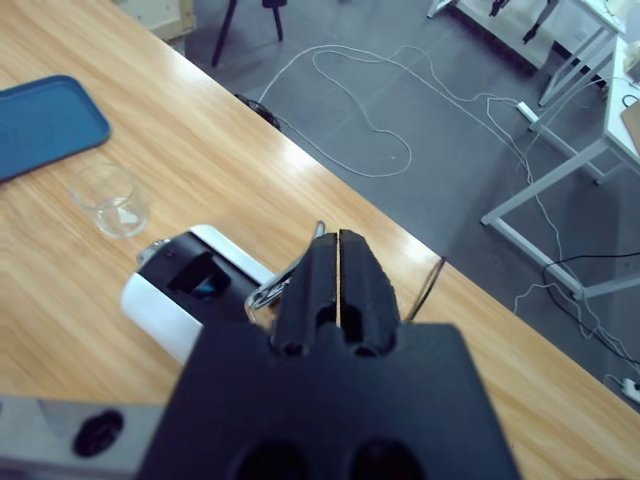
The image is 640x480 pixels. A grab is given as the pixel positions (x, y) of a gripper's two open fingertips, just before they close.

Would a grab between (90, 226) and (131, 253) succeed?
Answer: No

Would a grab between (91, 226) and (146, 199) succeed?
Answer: Yes

